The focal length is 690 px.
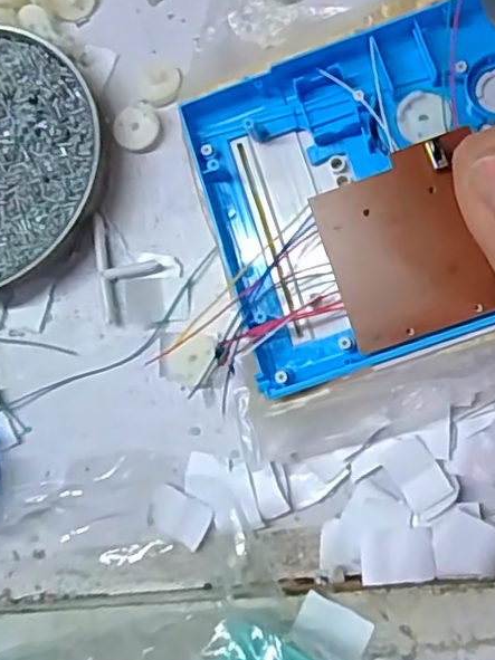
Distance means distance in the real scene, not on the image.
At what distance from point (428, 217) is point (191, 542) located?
0.18 m

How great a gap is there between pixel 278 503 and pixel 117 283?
0.420 feet

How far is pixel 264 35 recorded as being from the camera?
0.33 metres

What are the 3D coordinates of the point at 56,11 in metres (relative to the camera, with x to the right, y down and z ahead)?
(-0.100, -0.170, 0.360)

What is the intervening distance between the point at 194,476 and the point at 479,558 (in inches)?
5.00

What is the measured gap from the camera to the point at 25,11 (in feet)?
1.19

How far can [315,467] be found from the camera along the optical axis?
0.31 m

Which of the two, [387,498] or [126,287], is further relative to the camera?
[126,287]

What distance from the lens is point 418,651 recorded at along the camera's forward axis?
290 millimetres

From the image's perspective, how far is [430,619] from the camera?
11.39 inches

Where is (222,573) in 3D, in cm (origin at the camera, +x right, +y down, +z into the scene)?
(-0.8, 10.3, 32.2)

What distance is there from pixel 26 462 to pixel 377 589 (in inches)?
6.73

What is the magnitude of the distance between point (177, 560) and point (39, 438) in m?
0.09

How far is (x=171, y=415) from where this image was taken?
33.6 cm

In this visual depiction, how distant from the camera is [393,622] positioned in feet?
0.96

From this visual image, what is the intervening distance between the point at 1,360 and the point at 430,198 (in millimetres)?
220

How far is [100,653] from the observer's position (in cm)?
32.4

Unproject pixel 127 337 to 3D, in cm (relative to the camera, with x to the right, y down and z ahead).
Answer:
(-5.5, 0.1, 34.3)

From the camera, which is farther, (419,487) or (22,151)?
(22,151)

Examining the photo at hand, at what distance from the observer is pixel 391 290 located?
274 mm
